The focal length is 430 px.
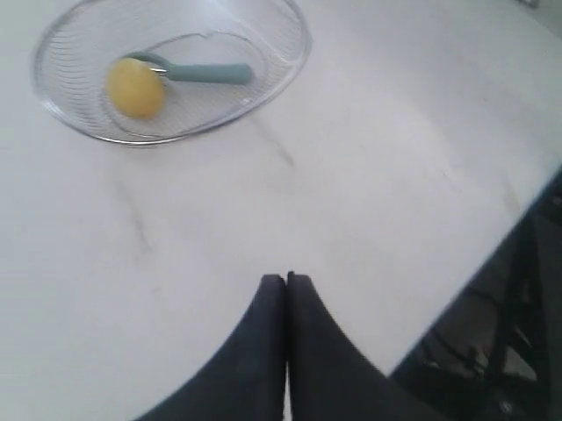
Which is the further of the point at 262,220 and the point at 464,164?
the point at 464,164

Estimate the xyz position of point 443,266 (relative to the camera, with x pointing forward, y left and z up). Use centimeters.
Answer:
(45.2, -17.0, -7.8)

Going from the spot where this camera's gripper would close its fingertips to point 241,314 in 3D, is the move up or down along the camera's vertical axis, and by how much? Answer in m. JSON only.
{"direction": "down", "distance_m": 0.083}

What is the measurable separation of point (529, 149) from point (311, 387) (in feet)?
1.914

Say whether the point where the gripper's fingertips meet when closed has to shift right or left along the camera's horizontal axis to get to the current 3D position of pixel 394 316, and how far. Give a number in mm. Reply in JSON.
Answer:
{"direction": "right", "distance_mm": 109}

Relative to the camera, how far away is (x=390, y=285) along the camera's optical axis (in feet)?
1.423

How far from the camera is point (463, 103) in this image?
0.581m

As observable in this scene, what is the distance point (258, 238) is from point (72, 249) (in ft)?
0.581

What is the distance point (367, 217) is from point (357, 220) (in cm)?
1.2

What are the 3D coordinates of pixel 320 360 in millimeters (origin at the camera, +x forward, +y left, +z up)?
(76, -7, -30)

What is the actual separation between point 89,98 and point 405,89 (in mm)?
395

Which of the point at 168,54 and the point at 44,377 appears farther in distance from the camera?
the point at 168,54

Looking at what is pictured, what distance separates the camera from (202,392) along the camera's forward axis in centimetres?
6.6

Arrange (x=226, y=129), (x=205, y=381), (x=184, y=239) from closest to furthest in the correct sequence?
(x=205, y=381)
(x=184, y=239)
(x=226, y=129)

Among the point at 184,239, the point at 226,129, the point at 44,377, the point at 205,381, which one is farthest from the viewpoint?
the point at 226,129

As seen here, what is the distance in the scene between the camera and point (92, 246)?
41.6cm

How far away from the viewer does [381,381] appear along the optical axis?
7.0 cm

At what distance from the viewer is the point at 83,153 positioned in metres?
0.467

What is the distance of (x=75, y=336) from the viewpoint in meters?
0.374

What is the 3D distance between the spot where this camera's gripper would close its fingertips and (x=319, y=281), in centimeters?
31.4

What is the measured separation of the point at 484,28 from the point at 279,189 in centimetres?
44.6

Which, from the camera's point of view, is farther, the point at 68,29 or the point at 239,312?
the point at 68,29

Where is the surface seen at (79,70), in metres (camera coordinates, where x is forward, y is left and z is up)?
(0.498, 0.229, 0.138)

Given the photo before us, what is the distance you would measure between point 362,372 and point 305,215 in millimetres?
390

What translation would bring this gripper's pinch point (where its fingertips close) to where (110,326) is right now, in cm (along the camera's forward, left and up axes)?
(26.2, 15.0, -8.7)

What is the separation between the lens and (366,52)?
1.986ft

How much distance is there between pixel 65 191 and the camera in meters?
0.442
